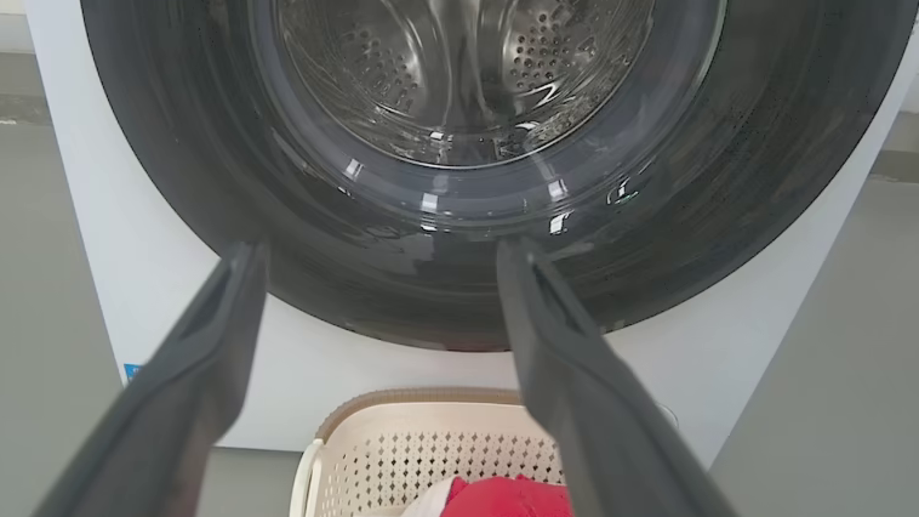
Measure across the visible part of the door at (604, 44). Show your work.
Actual size ≈ 49.5 cm
Edges: (90, 44), (907, 44)
Apparent size = 907 - 90 = 817 px
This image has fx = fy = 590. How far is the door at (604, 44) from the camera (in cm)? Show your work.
Depth = focal length × actual size / apparent size = 590 × 49.5 / 817 = 35.7 cm
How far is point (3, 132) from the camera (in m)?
1.337
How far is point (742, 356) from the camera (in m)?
0.532
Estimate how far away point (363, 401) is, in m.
0.544
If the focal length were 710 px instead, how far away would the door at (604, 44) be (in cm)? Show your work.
Depth = focal length × actual size / apparent size = 710 × 49.5 / 817 = 43.0 cm
